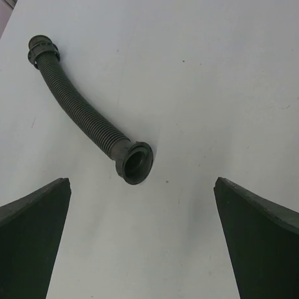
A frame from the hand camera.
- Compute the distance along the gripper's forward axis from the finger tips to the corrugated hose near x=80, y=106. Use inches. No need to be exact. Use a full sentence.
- The along-axis distance from the fingertips to the corrugated hose near x=80, y=106 works out to 11 inches.
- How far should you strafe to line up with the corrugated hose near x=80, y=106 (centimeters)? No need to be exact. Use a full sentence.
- The off-center distance of the corrugated hose near x=80, y=106 from the gripper centerline is 11 centimeters to the left.
